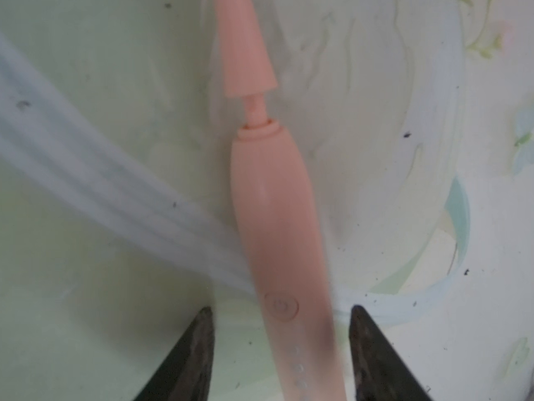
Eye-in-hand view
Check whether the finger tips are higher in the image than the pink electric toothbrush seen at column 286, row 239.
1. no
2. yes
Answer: 1
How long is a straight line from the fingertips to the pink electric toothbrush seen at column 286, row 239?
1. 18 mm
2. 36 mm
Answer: 2
